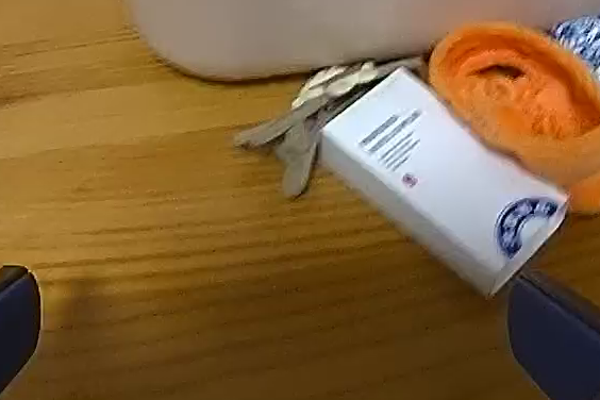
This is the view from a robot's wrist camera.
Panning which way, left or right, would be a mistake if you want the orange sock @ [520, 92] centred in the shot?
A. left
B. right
A
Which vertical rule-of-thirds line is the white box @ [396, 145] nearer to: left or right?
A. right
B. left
A
